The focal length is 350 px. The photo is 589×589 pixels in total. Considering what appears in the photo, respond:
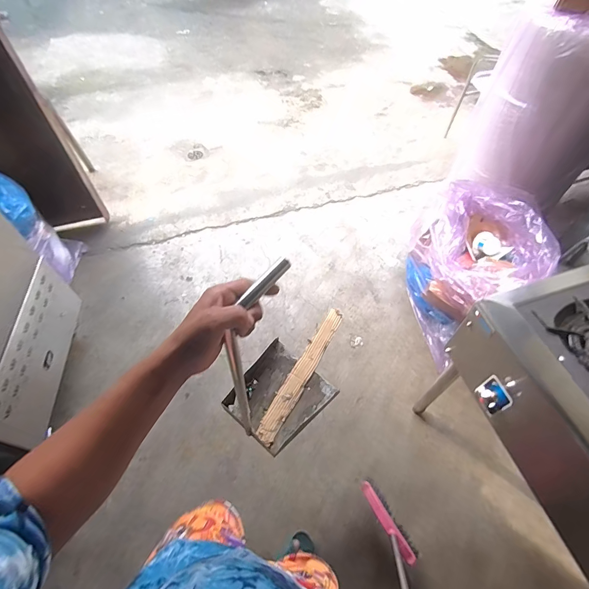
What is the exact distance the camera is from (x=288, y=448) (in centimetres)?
146.6

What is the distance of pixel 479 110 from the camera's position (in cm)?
179.2

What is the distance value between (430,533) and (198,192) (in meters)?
2.227

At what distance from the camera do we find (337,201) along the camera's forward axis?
227.9 cm

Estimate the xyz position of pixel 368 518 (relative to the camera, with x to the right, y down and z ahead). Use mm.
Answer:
(279, 842, 1307)

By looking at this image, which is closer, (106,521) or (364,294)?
(106,521)

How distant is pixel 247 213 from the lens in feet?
7.305

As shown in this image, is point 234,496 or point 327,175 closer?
point 234,496

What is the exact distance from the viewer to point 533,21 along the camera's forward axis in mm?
1411

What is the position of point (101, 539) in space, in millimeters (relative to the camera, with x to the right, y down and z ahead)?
(-703, 892, 1266)

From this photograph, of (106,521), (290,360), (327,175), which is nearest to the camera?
(290,360)

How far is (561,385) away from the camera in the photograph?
76.2 cm

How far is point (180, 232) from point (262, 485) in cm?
147.5

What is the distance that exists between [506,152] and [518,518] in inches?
64.52

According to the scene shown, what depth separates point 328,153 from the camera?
8.720ft

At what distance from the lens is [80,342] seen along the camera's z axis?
1732mm

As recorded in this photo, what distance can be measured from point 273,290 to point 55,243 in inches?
76.45

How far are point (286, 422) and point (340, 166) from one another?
80.21 inches

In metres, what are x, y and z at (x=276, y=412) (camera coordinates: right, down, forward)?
(-0.053, 0.350, 1.031)

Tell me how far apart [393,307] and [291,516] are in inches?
42.43

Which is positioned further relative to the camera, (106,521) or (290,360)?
(106,521)

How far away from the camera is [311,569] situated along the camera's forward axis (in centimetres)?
84.4

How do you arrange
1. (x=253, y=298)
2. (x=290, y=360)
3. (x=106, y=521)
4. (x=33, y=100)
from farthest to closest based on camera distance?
(x=33, y=100) → (x=106, y=521) → (x=290, y=360) → (x=253, y=298)
